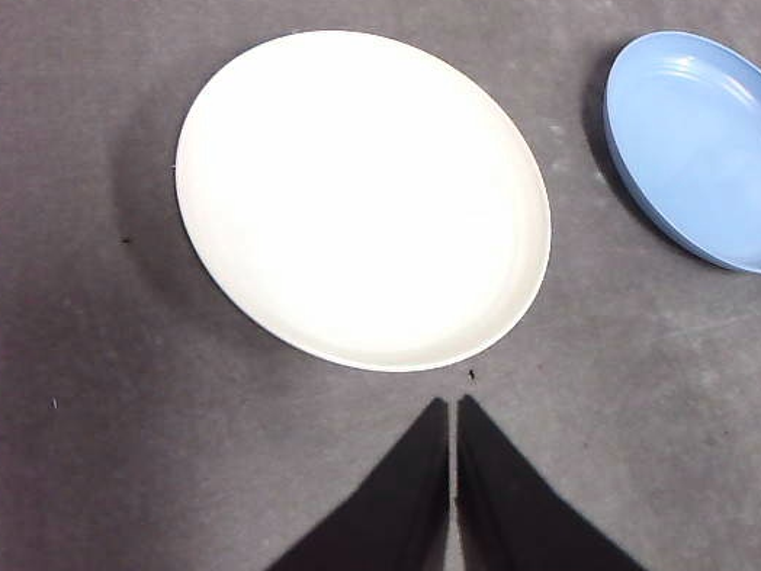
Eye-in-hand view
<question>Along the approach direction, how far is the white plate at (x=360, y=198) past the fingertips? Give it in cm. Answer in JSON.</question>
<answer>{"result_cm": 26}</answer>
<question>The white plate at (x=360, y=198) is on the left or the right of the end effector? Answer in JSON.</question>
<answer>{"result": "left"}</answer>
